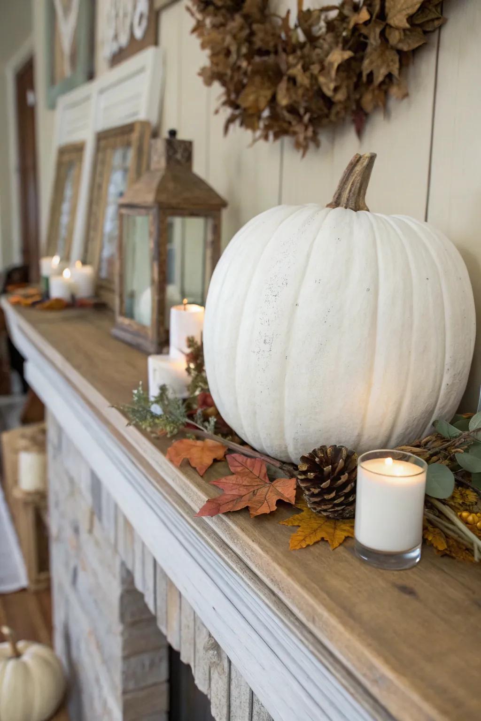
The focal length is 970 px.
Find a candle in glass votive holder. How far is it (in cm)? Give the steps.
Location: (390, 508)
Opposite edges: (389, 569), (391, 450)
Apparent span = √((391 − 389)² + (569 − 450)²) = 119 px
Physical span ≈ 9.2 cm
Depth = focal length × physical span ÷ apparent span = 970 × 9.2 ÷ 119 = 75.0 cm
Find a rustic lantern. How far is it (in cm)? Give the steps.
Location: (164, 243)
Opposite edges: (143, 349), (184, 141)
Apparent span = √((184 − 143)² + (349 − 141)²) = 212 px
Physical span ≈ 29.0 cm
Depth = focal length × physical span ÷ apparent span = 970 × 29.0 ÷ 212 = 132.7 cm
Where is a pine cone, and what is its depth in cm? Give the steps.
Location: (329, 481)
Opposite edges: (324, 446), (335, 517)
Apparent span = √((335 − 324)² + (517 − 446)²) = 72 px
Physical span ≈ 6.0 cm
Depth = focal length × physical span ÷ apparent span = 970 × 6.0 ÷ 72 = 80.8 cm
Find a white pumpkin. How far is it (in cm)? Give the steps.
Location: (337, 326)
Opposite edges: (212, 394), (461, 259)
Apparent span = √((461 − 212)² + (394 − 259)²) = 283 px
Physical span ≈ 24.5 cm
Depth = focal length × physical span ÷ apparent span = 970 × 24.5 ÷ 283 = 84.0 cm
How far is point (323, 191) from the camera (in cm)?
115.8
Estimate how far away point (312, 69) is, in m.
1.035
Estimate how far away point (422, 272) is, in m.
0.829
